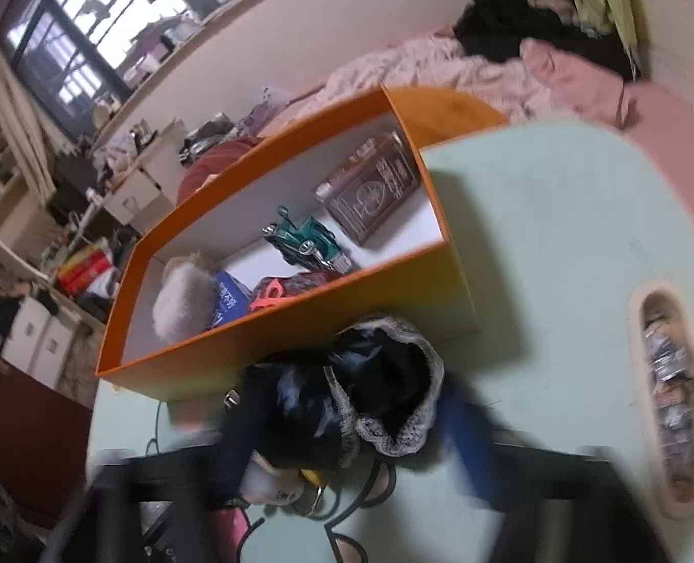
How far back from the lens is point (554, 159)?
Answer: I'd say 16 cm.
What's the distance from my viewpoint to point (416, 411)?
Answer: The depth is 11 cm.
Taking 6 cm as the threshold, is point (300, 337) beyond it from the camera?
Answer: Yes.
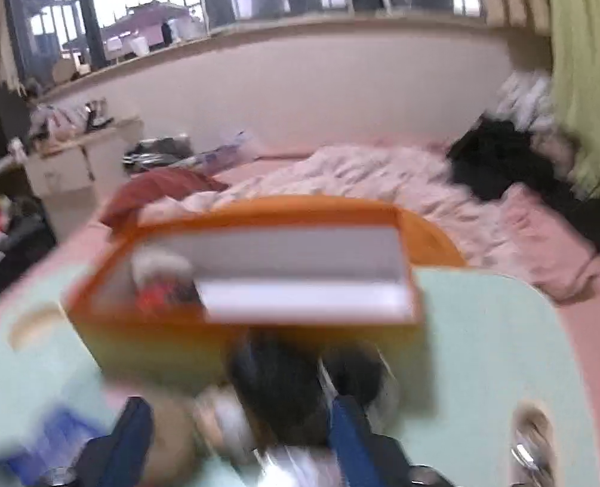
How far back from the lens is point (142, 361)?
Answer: I'd say 24 cm.
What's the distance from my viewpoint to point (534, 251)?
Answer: The depth is 64 cm.
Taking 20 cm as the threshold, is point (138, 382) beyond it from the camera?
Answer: Yes.
